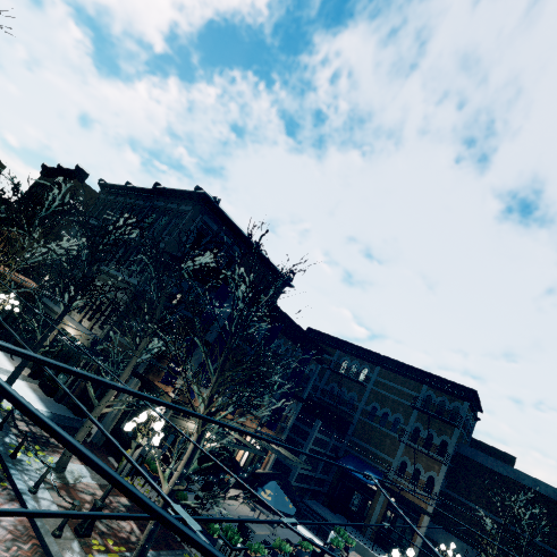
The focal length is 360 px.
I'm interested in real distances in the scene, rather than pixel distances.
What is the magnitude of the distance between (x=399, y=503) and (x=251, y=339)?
1605 cm

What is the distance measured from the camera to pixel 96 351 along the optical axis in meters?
21.2

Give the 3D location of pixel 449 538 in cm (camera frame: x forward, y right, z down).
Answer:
(2355, 1140, 1717)

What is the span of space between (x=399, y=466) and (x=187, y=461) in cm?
2069

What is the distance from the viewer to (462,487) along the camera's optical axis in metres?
24.8

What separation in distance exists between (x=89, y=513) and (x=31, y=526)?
38.0 feet

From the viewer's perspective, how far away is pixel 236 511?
18.5 m

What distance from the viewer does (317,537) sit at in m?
21.1

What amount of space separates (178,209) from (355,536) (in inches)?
951

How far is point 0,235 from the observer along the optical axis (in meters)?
40.1

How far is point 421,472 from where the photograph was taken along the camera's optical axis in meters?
24.5

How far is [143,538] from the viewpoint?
392 inches

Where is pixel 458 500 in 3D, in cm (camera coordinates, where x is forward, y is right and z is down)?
(2458, 1257, 1540)

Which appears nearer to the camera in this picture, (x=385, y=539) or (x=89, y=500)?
(x=89, y=500)

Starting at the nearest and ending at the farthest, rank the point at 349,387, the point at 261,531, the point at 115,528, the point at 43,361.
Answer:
the point at 43,361
the point at 115,528
the point at 261,531
the point at 349,387

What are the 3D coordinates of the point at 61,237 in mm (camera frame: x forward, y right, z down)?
(32535, -18405, -3517)

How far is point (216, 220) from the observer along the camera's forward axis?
24625mm

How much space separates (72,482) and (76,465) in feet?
4.97

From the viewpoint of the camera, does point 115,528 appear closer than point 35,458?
Yes

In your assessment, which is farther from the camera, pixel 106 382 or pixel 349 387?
pixel 349 387

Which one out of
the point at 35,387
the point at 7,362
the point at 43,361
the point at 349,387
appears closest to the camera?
the point at 43,361

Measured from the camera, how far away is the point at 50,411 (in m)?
18.6

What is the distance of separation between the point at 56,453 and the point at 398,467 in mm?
21257
